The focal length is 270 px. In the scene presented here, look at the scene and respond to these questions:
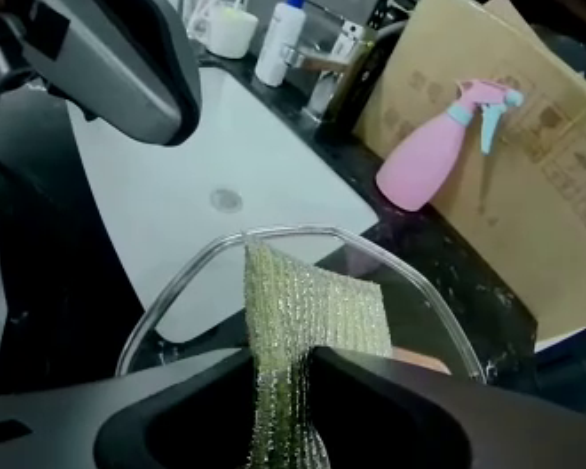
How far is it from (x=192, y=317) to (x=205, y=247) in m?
0.06

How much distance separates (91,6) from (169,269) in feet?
0.59

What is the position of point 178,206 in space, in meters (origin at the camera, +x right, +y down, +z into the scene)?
(-0.111, -0.026, 0.246)

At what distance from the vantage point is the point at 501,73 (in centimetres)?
23.9

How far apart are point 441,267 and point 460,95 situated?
0.734 feet

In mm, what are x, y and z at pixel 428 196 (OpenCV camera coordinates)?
(190, -52, 349)

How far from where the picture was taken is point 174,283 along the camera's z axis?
189mm

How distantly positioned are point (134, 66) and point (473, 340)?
376mm

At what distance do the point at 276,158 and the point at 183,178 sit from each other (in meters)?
0.13

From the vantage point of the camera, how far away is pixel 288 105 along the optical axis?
1.462 feet

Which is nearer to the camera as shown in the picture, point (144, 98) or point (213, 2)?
point (144, 98)

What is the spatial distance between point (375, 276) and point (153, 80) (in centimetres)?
25.2

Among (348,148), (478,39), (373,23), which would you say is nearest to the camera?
(478,39)

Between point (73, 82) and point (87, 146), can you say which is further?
point (87, 146)

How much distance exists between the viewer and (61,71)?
74 millimetres

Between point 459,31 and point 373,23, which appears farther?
point 373,23

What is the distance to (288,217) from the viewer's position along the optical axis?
29.4cm

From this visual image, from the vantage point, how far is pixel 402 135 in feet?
1.29

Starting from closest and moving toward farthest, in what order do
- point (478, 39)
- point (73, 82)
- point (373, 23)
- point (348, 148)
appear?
point (73, 82) < point (478, 39) < point (348, 148) < point (373, 23)

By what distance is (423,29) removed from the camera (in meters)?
0.29

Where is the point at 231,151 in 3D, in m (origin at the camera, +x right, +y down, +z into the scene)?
(-0.081, -0.108, 0.337)

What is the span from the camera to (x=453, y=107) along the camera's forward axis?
280mm

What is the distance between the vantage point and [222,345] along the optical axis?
0.18 m
